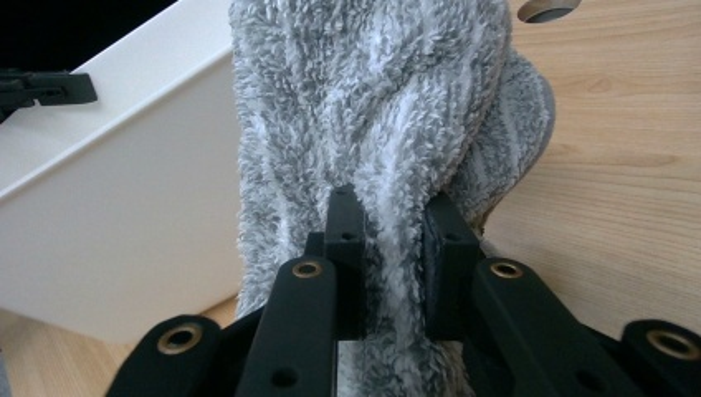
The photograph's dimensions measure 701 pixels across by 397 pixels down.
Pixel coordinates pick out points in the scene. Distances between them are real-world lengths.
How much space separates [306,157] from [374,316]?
0.147 feet

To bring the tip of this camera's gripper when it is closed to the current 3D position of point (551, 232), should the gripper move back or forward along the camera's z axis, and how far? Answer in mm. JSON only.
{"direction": "forward", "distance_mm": 81}

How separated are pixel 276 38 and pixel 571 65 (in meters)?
0.254

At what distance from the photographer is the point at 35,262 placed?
0.198 meters

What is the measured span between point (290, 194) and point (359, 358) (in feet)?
0.150

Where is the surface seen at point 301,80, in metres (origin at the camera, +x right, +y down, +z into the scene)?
(-0.013, -0.032, 0.096)

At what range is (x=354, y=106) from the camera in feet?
0.306

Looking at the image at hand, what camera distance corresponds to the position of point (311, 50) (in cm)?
9.5

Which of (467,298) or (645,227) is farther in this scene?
(645,227)

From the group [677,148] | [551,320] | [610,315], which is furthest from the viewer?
[677,148]

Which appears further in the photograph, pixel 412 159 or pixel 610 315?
pixel 610 315

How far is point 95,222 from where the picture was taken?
190 mm

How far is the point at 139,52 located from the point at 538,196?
0.322 meters

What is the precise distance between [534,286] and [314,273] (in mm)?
41

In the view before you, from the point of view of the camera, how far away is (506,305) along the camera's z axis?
0.198 feet

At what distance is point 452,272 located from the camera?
0.075m

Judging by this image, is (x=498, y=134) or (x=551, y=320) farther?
(x=498, y=134)

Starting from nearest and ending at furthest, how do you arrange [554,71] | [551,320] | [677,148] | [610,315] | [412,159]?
[551,320] → [412,159] → [610,315] → [677,148] → [554,71]

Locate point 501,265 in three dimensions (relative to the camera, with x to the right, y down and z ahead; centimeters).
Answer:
(3.1, 1.4, 7.2)

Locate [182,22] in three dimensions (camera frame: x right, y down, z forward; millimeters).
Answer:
(-139, -146, 296)

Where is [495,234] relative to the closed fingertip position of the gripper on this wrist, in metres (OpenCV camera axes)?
(0.075, 0.014, 0.095)

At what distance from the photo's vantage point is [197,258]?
0.745ft

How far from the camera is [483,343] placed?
2.65 inches

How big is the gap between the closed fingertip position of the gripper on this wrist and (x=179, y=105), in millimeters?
112

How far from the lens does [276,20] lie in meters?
0.094

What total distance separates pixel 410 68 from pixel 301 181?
41 mm

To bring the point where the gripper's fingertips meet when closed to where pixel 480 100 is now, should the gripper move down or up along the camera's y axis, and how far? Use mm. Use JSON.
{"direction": "up", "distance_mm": 31}
